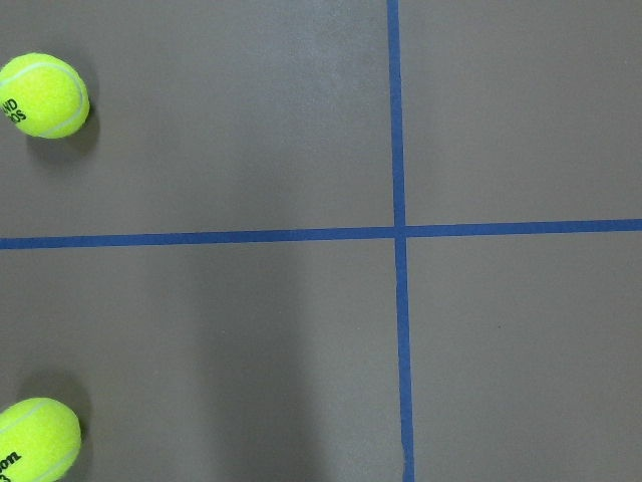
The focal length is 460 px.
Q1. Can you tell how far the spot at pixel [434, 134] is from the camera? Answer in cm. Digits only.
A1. 40.9

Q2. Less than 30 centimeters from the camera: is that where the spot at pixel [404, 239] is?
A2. no

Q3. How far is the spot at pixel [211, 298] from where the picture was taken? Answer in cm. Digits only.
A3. 40.9

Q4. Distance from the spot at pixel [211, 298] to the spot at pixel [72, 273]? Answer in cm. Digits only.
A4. 12.8

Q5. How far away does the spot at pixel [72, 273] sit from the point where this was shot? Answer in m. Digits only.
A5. 0.415

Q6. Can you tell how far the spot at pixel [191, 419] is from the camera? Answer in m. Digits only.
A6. 0.404

